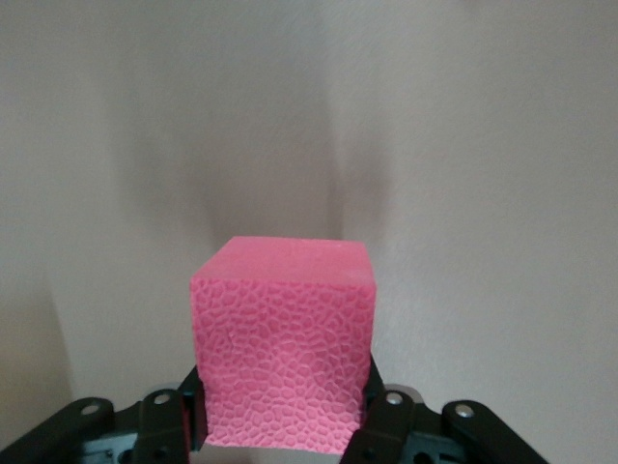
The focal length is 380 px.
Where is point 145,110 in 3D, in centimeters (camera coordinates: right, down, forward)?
(-8.7, -6.6, 19.5)

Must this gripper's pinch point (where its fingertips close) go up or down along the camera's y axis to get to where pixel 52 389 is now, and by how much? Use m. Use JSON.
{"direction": "down", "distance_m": 0.033}

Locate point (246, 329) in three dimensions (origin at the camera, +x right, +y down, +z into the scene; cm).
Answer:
(-2.0, 2.9, 11.7)

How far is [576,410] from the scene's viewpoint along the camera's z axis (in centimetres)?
22.3

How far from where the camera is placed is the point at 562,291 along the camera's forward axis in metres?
0.207

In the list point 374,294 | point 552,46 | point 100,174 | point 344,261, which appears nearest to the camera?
point 374,294

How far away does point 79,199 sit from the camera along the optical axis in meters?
0.207

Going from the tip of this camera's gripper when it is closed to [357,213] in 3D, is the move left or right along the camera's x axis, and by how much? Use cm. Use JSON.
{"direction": "right", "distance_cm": 3.5}

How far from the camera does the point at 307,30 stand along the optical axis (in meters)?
0.183

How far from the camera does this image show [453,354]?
218 mm

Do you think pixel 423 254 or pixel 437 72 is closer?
pixel 437 72

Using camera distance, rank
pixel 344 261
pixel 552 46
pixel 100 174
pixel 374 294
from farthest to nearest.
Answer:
pixel 100 174 → pixel 552 46 → pixel 344 261 → pixel 374 294

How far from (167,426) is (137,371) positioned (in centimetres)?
15.2

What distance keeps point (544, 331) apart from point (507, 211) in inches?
2.95

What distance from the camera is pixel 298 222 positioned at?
0.205 meters

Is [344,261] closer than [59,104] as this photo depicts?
Yes

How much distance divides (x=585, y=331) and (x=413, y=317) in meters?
0.098

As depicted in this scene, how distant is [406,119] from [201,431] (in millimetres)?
165

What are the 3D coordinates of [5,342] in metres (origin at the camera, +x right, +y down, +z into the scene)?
(-0.187, 0.065, 0.226)

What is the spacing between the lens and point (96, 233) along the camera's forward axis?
211 millimetres

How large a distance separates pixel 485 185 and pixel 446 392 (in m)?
0.125

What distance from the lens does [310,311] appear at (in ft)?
0.376

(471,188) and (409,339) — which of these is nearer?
(471,188)

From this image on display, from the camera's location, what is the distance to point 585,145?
0.623 feet

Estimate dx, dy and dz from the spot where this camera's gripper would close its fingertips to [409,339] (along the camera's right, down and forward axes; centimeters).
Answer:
(6.7, -0.2, 5.3)

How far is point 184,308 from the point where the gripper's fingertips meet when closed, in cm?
8.6

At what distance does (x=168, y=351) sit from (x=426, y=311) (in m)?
0.154
